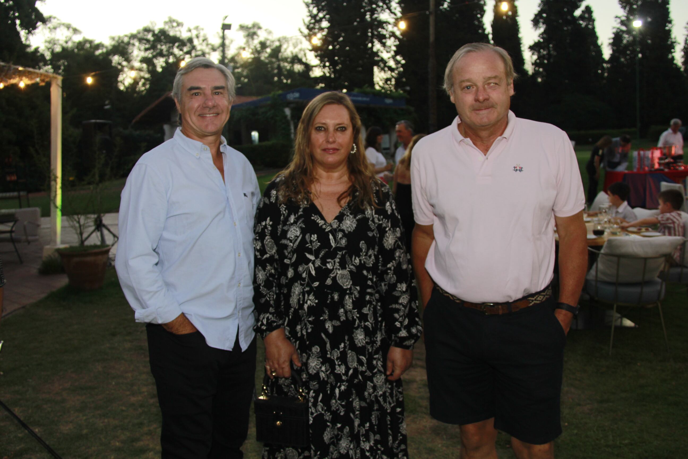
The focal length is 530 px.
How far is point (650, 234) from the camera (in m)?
5.215
